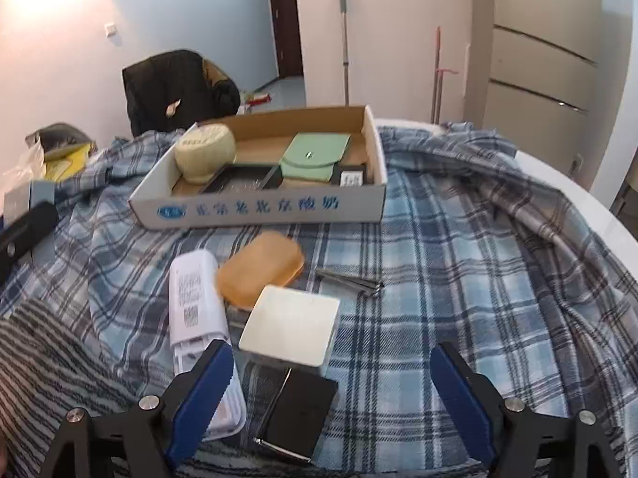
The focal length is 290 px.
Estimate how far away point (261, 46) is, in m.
3.038
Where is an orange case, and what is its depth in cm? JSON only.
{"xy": [260, 267], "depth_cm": 19.2}
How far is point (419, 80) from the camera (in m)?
1.318
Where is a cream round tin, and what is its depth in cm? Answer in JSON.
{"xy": [205, 152], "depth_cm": 27.5}
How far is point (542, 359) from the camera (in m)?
0.148
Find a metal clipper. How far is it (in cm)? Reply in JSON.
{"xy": [351, 281], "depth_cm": 20.2}
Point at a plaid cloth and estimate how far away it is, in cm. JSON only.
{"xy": [472, 281], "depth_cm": 19.2}
